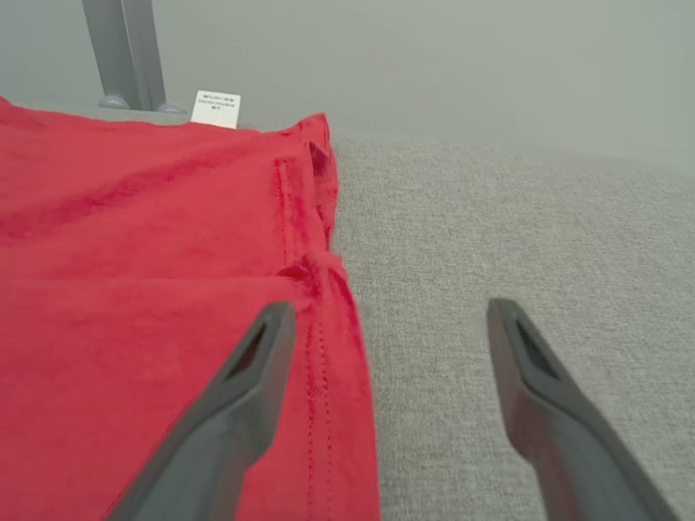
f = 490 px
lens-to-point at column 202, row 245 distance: 20.2 centimeters
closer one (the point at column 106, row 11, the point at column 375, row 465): the point at column 375, row 465
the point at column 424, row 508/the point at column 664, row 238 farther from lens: the point at column 664, row 238
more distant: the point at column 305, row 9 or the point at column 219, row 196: the point at column 305, row 9
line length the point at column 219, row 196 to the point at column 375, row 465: 14.5 centimeters
